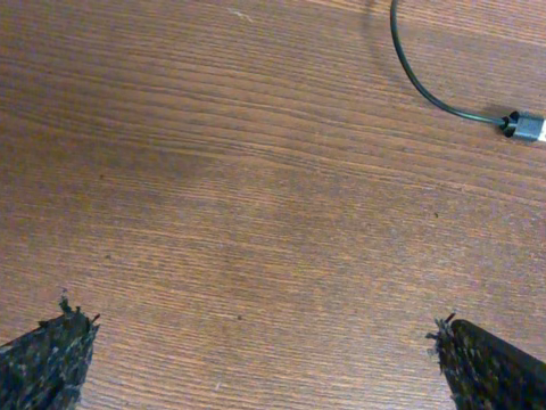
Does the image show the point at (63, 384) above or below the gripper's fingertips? Below
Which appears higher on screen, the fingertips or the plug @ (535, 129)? The plug @ (535, 129)
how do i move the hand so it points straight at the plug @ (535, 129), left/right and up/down Right: 5.9 inches; up: 0.8 inches
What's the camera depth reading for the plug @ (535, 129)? 8.2 inches
